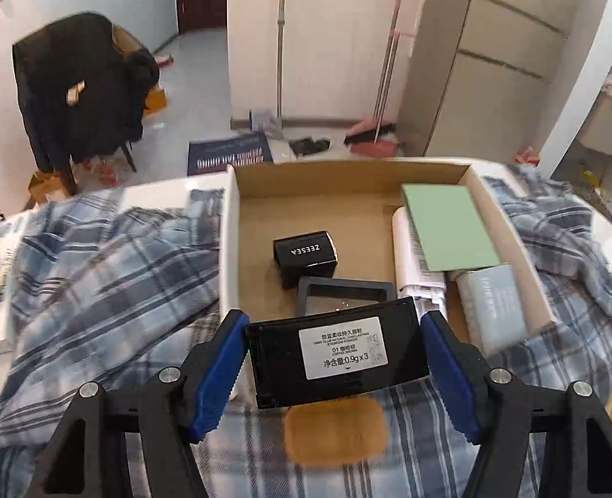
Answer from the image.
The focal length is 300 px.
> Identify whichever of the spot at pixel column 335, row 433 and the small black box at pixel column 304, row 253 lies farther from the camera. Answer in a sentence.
From the camera's viewpoint, the farther of the spot at pixel column 335, row 433 and the small black box at pixel column 304, row 253 is the small black box.
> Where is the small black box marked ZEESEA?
It is inside the open white box, behind the dark grey frame.
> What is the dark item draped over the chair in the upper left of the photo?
a black jacket
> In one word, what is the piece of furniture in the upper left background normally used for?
sitting
